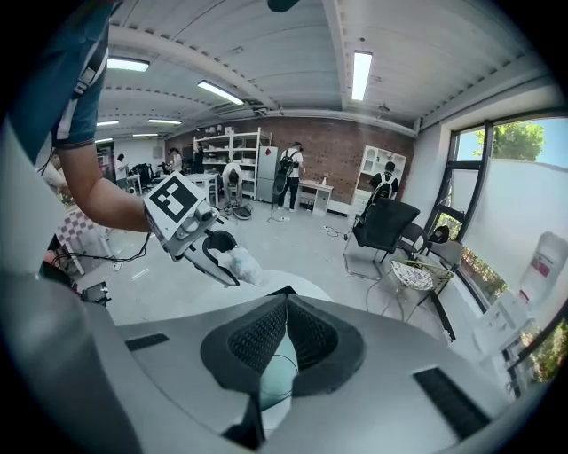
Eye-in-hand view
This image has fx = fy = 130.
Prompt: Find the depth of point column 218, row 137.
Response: 3.74 m

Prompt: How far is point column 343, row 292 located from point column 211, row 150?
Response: 5.46 m

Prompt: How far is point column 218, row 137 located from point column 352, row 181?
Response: 4.49 m

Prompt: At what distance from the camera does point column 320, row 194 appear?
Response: 3.49 m

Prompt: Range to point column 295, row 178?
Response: 3.14 m

